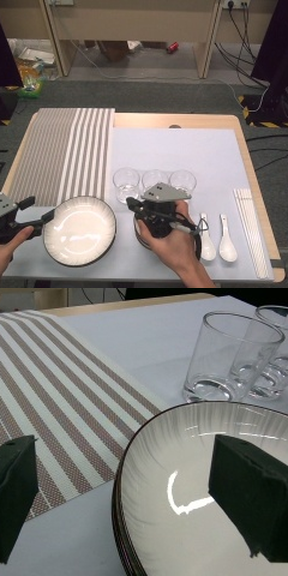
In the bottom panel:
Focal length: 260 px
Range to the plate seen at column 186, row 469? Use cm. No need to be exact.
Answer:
about 21 cm
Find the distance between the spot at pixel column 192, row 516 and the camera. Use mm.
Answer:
about 185 mm
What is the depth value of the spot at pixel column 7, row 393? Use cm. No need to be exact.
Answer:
about 25 cm
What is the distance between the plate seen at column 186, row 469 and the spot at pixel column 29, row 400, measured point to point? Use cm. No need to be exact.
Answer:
about 17 cm
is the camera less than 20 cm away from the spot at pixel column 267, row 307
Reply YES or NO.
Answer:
NO
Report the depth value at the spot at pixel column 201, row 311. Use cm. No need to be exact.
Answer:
about 55 cm
